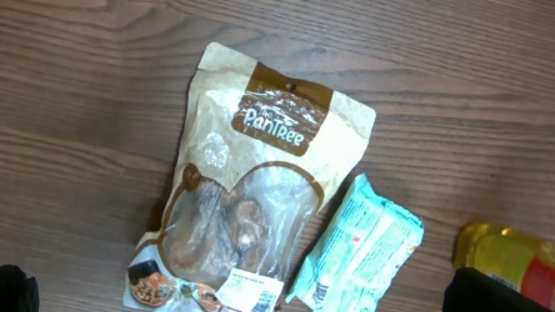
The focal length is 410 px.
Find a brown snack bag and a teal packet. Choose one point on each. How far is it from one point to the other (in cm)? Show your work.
Brown snack bag: at (276, 131), depth ≈ 33.7 cm
Teal packet: at (365, 246), depth ≈ 33.9 cm
Offset in the image plane ≈ 12.2 cm
Depth offset = 33.9 − 33.7 = 0.2 cm
Total distance = √(offset in the image plane² + depth offset²) = √(12.2² + 0.2²) = 12.2 cm
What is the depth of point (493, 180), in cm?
37.2
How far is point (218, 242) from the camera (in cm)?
32.1
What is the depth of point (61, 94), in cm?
33.7
